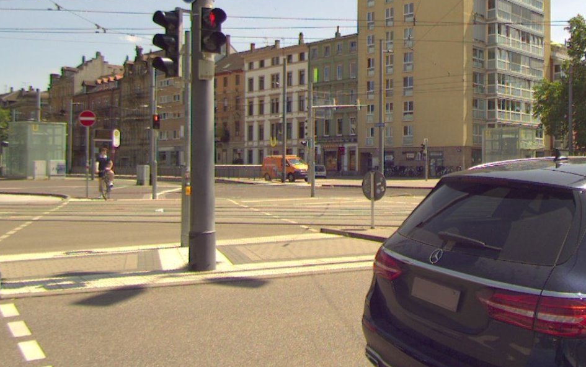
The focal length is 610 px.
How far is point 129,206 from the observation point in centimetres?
1854

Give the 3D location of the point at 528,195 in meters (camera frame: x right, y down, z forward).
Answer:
(1.02, 0.05, 2.55)

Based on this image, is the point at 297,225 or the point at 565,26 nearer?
the point at 297,225

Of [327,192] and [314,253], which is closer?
[314,253]

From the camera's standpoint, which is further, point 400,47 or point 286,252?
point 400,47

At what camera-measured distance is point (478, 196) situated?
2663 mm

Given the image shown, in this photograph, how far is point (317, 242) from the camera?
1022 cm

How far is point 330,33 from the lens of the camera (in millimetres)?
77321

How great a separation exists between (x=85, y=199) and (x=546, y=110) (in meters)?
49.4

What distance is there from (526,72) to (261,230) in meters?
65.1

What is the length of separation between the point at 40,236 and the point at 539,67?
7392 centimetres

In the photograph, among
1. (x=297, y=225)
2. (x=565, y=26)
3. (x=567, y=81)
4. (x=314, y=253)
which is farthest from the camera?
(x=565, y=26)

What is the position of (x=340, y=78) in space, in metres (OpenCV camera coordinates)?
(5.96, -12.73, 76.60)

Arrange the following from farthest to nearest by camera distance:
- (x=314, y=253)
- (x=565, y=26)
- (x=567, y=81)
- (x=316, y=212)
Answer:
(x=565, y=26), (x=567, y=81), (x=316, y=212), (x=314, y=253)

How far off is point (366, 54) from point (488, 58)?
49.4ft

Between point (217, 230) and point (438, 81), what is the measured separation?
5648 centimetres

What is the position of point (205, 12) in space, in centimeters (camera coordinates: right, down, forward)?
(-105, -200, 753)

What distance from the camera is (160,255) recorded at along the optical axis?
9.09 m

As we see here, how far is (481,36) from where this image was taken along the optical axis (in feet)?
215

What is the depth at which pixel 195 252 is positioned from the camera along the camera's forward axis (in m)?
7.93

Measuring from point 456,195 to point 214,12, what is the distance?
5.46 metres

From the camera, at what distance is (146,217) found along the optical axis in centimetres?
1521

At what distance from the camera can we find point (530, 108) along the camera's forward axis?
6200 centimetres
